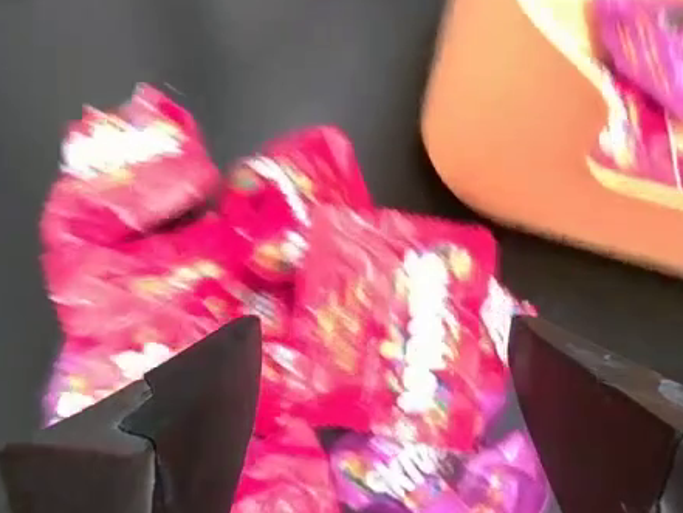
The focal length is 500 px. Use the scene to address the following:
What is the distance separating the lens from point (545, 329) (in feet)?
0.317

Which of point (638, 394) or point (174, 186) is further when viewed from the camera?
point (174, 186)

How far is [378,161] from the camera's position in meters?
0.228

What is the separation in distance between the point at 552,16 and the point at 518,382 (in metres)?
0.232

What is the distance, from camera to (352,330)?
0.546 ft

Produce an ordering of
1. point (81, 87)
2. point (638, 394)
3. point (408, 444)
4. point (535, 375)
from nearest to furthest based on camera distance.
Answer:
point (638, 394), point (535, 375), point (408, 444), point (81, 87)

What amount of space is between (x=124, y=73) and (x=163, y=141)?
0.212 feet

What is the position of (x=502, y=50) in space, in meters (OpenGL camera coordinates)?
(0.043, 0.055, -0.134)

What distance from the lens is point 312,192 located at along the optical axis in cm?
19.1

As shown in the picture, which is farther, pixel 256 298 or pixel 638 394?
pixel 256 298

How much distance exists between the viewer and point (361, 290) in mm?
170

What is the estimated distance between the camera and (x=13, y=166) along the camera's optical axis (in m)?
0.209

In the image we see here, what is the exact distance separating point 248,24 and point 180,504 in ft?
0.755

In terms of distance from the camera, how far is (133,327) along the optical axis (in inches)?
7.06

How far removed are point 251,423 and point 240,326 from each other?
0.73 inches

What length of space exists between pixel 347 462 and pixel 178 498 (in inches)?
4.38

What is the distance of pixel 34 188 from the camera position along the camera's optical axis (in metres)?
0.207

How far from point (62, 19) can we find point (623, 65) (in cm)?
27.2

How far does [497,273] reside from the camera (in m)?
0.220

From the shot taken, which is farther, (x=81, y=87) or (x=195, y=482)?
(x=81, y=87)

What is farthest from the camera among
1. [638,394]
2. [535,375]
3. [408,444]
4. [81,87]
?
[81,87]

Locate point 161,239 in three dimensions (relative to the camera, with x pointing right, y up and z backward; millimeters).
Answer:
(-66, 6, -185)

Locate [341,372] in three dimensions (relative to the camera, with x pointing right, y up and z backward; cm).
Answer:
(0.0, -3.8, -16.5)
